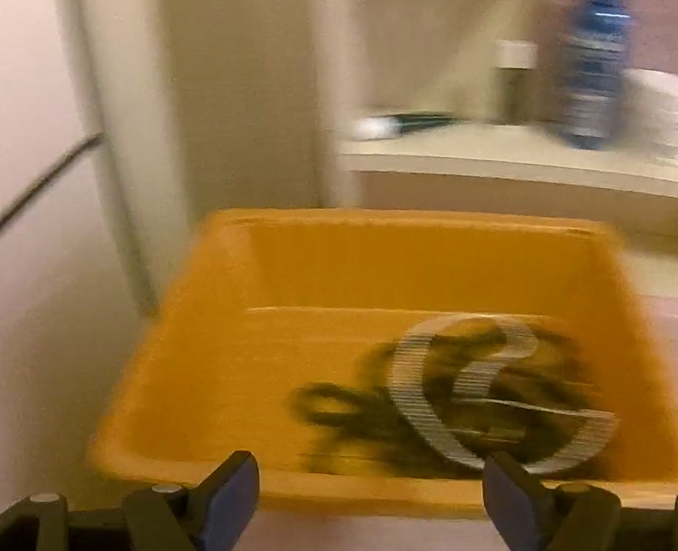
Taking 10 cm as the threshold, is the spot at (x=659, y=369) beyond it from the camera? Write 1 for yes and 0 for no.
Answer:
1
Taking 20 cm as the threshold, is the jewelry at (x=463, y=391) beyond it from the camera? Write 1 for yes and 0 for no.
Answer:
1
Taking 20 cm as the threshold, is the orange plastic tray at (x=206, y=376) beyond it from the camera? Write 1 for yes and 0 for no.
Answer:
1
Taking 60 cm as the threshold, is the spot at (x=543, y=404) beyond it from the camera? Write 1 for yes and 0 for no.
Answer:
0
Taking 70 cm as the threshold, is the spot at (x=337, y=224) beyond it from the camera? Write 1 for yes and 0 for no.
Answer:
0
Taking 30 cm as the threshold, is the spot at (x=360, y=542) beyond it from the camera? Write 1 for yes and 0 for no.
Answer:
0
